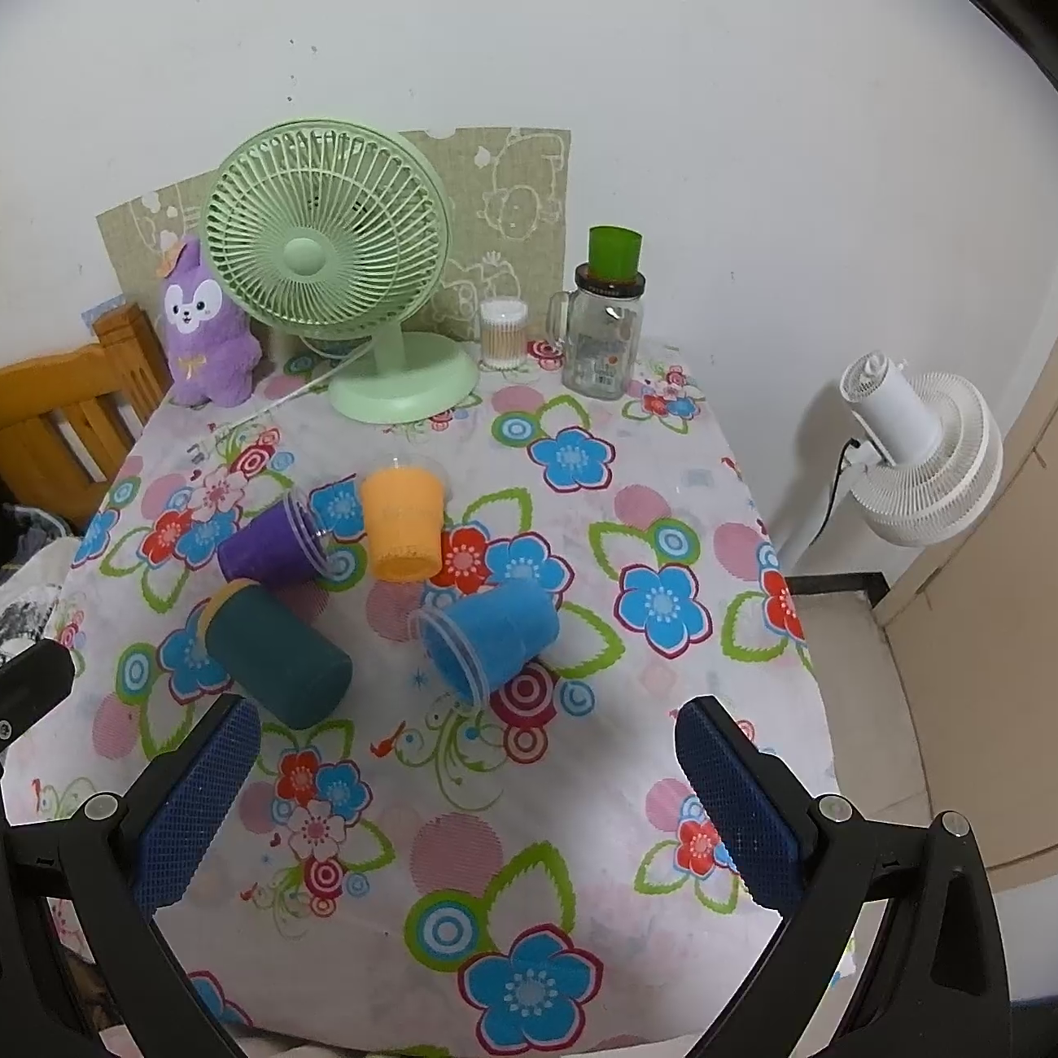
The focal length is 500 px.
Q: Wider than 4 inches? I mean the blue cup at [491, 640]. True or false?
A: false
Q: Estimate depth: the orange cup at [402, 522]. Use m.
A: 0.364 meters
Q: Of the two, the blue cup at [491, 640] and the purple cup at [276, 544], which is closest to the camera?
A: the blue cup
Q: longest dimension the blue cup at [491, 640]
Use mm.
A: 94 millimeters
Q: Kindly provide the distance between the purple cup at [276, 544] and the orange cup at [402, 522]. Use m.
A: 0.097 meters
